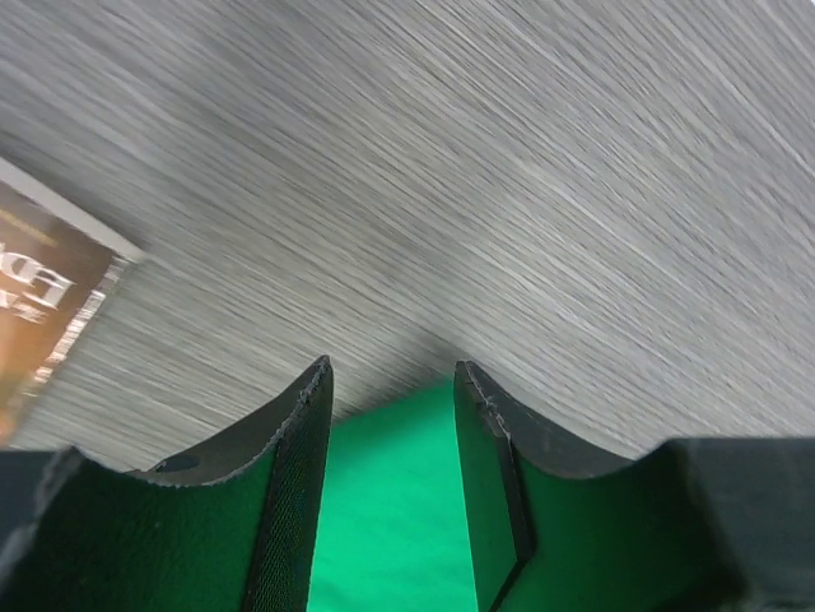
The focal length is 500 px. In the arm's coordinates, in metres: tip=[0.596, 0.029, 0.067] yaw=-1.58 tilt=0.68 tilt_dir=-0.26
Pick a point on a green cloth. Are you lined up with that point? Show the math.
Green cloth: at (391, 553)
Spot straight below the gripper: (375, 330)
Offset right in the picture ≈ 0.006 m
Offset up in the picture ≈ -0.103 m
Picture right, in the arm's axes = (cos(yaw), sin(yaw)) = (cos(-1.58), sin(-1.58)) = (-0.009, -1.000)
Picture up, in the arm's axes = (-sin(yaw), cos(yaw)) = (1.000, -0.009)
Move = offset right × picture right + offset up × picture up = 0.006 × (-0.009, -1.000) + (-0.103) × (1.000, -0.009) = (-0.103, -0.005) m
New position = tip + move = (0.596, 0.029) + (-0.103, -0.005) = (0.493, 0.024) m
Length of the move = √((-0.103)² + (-0.005)²) = 0.103 m
Lined up (within 0.02 m)? 0.103 ≥ 0.02, so no
